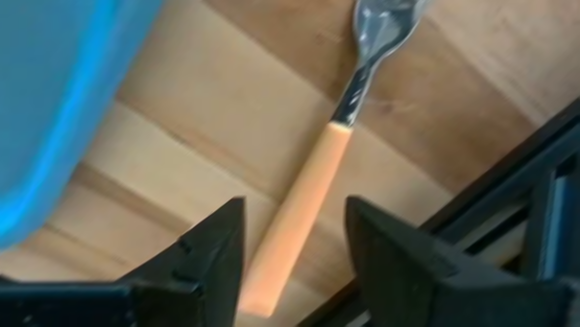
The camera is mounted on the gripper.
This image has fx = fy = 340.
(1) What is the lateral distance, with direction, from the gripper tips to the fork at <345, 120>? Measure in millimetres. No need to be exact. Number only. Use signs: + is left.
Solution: -21
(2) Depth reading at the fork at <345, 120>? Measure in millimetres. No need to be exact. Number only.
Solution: 135
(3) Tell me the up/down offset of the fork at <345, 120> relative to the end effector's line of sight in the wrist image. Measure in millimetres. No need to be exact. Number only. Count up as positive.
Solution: 20
